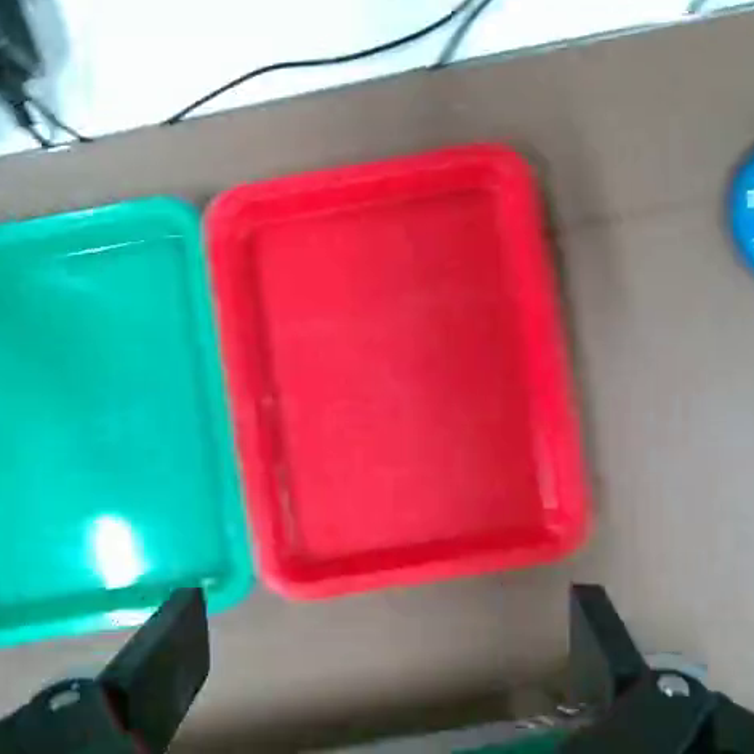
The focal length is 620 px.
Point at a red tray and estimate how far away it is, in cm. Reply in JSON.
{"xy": [396, 354], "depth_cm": 51.5}
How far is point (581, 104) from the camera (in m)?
0.523
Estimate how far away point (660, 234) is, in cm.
51.9
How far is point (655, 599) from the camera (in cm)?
50.8
